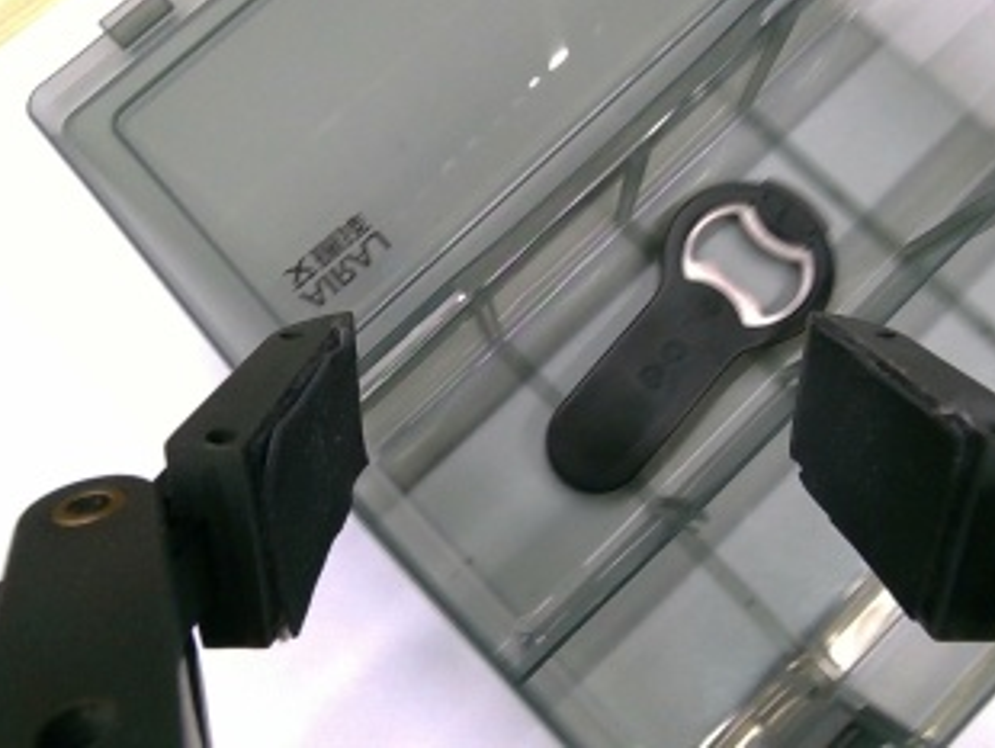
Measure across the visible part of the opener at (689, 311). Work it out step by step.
Physical span ≈ 9.4 cm
Opposite edges: (545, 442), (807, 205)
Span in pixels = √((807 - 545)² + (442 - 205)²) = 353 px
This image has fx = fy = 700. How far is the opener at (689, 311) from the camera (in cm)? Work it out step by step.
Distance from the camera = focal length · physical span / span in pixels = 700 · 9.4 / 353 = 18.6 cm
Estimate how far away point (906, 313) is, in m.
0.188
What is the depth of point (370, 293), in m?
0.173
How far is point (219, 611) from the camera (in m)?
0.075
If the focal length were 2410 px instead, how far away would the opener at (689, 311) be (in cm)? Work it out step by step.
Distance from the camera = focal length · physical span / span in pixels = 2410 · 9.4 / 353 = 64.2 cm
